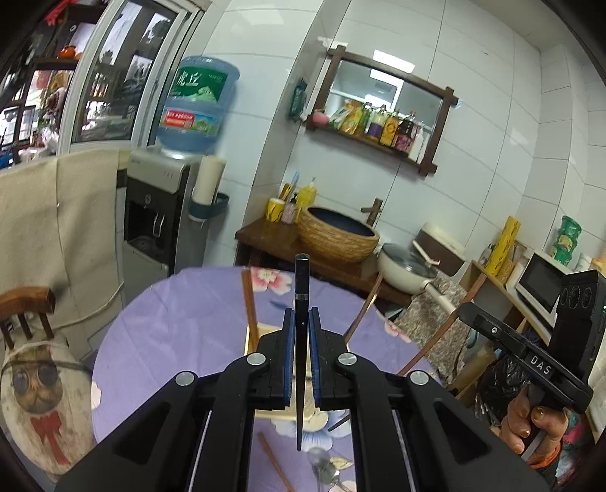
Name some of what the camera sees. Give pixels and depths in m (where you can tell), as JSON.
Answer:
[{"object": "wooden chair", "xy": [25, 314]}, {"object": "water dispenser", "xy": [159, 212]}, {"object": "black chopstick", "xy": [301, 303], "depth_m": 0.118}, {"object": "metal spoon", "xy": [322, 460]}, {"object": "brown chopstick", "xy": [249, 303], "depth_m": 0.273}]

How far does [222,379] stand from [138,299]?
0.483 m

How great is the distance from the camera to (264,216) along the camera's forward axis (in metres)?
1.216

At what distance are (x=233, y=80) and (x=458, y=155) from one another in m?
1.205

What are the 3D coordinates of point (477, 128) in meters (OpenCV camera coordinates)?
(1.026, -0.741, 0.925)

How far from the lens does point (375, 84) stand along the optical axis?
98.3 cm

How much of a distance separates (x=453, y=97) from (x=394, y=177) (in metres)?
0.636

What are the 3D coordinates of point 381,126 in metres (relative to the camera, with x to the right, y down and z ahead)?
(0.398, -0.648, 1.002)

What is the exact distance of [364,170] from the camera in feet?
3.856

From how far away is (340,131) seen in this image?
3.437 feet

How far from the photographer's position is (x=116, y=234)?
0.783 m

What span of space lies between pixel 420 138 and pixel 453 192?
377 mm

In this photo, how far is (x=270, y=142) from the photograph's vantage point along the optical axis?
0.900 metres

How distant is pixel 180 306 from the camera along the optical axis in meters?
0.450

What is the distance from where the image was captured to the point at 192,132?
687 mm

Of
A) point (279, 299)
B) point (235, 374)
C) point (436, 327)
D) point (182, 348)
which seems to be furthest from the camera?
point (436, 327)

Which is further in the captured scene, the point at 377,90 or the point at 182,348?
the point at 377,90

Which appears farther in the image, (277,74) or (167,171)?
(277,74)
